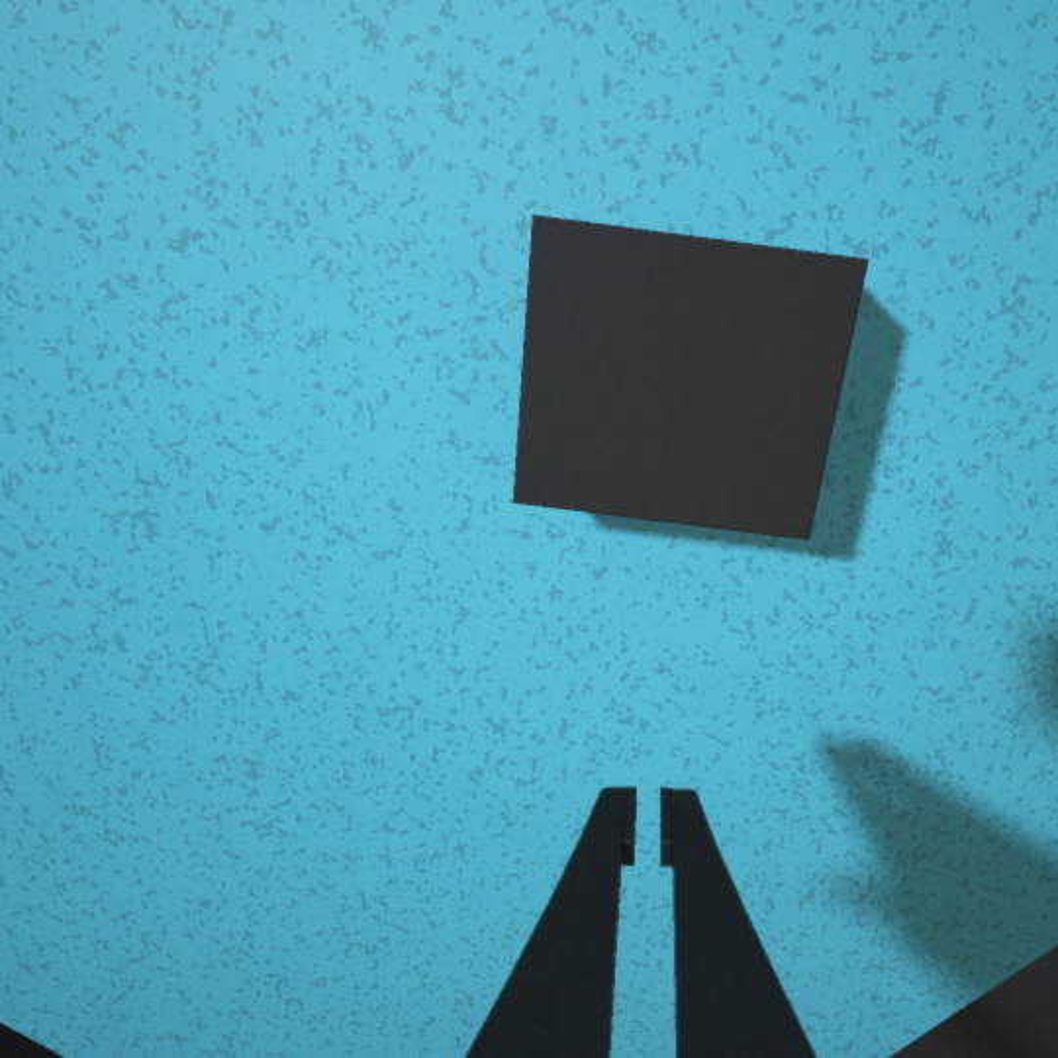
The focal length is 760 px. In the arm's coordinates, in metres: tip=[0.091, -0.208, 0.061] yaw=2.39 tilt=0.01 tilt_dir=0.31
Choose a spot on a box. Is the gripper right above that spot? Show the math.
Box: at (680, 375)
Where the gripper would land: (654, 562)
Gap right in the picture: about 0.005 m
Gap up in the picture: about 0.072 m
Picture right, in the arm's axes = (cos(yaw), sin(yaw)) = (cos(2.39), sin(2.39)) = (-0.731, 0.683)
Picture up, in the arm's axes = (-sin(yaw), cos(yaw)) = (-0.683, -0.731)
Move = gap right * picture right + gap up * picture up = 0.005 * (-0.731, 0.683) + 0.072 * (-0.683, -0.731) = (-0.053, -0.049) m
Goal = tip + move = (0.091, -0.208) + (-0.053, -0.049) = (0.038, -0.257) m
Distance to move = sqrt((-0.053)^2 + (-0.049)^2) = 0.072 m
Lined up (within 0.02 m)? 0.072 >= 0.02, so no
